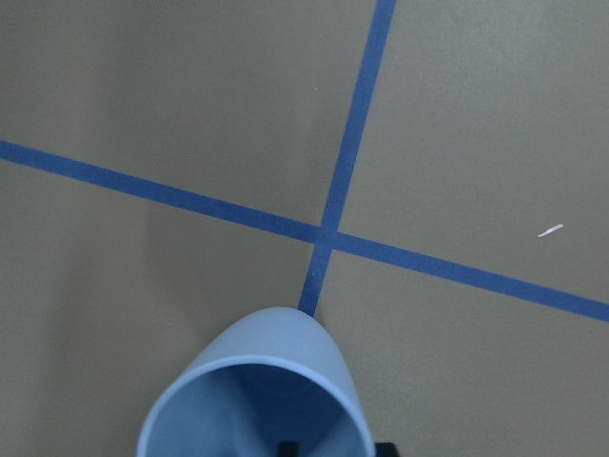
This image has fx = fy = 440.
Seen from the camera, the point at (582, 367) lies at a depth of 25.5 cm.
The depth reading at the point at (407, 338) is 25.2 cm.
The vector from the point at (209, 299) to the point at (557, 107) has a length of 21.9 cm.
